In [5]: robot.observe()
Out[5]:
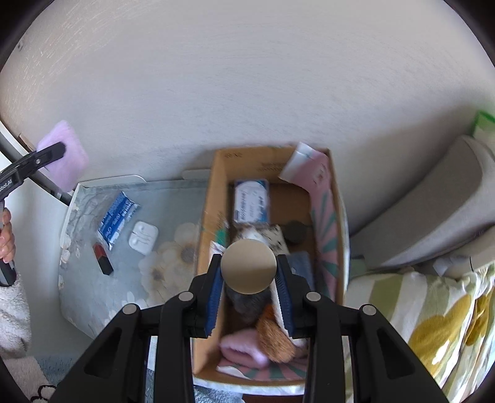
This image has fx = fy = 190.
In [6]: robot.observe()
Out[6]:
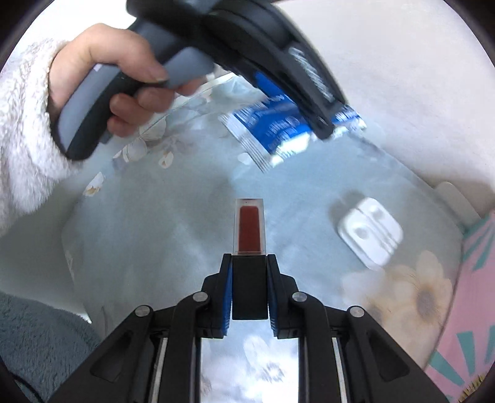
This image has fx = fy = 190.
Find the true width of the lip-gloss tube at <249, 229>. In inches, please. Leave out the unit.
0.7
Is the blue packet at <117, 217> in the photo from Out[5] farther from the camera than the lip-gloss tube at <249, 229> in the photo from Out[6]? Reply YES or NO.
YES
